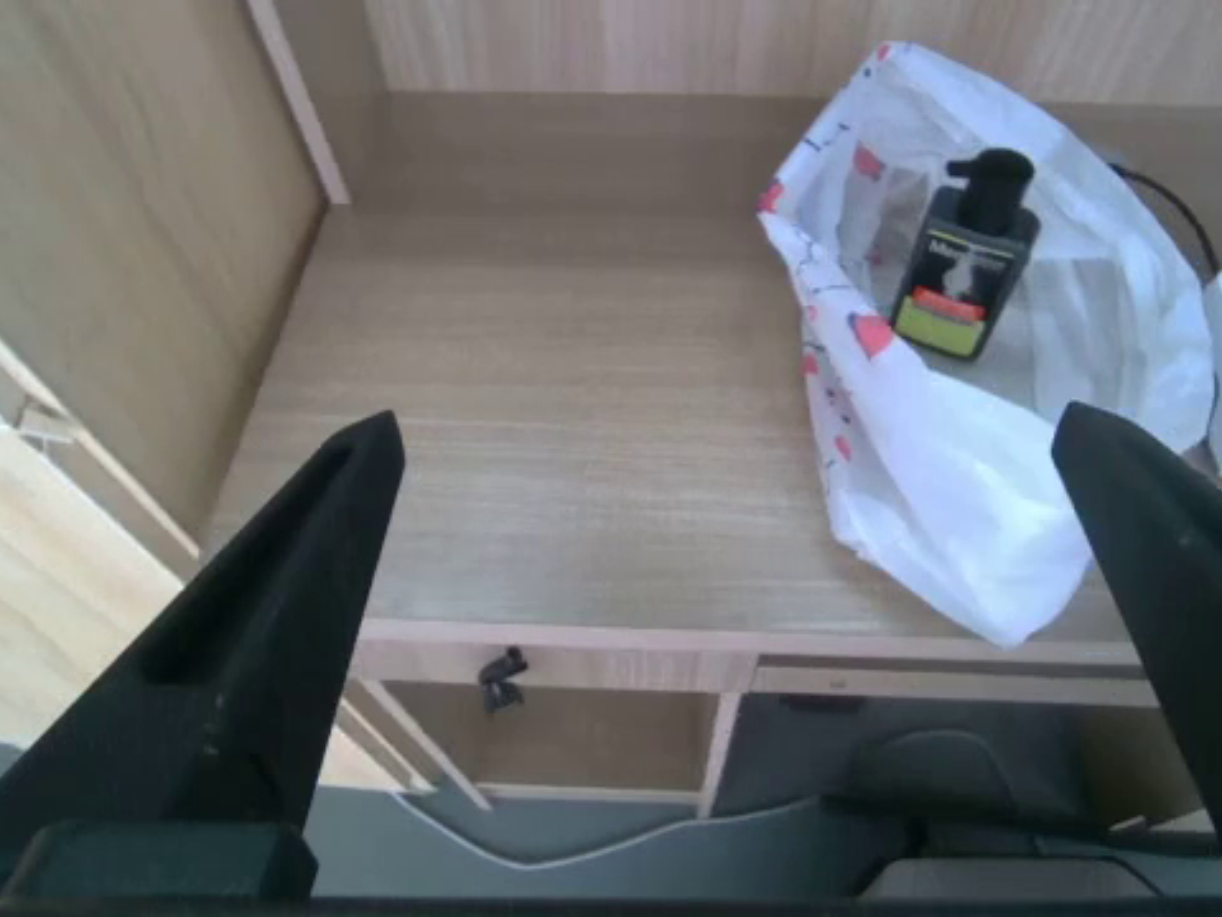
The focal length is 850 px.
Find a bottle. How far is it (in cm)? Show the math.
Position in the image: (978, 233)
Endpoints: (919, 229), (1018, 269)
Apparent span = sqrt((1018 - 919)**2 + (269 - 229)**2) = 107 px
True span ~ 5.7 cm
Distance = focal length * true span / apparent span = 850 * 5.7 / 107 = 45.3 cm
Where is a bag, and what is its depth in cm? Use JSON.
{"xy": [948, 508], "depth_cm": 39.2}
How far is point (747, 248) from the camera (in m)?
0.583
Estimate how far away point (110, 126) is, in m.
0.402
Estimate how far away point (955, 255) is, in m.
0.467
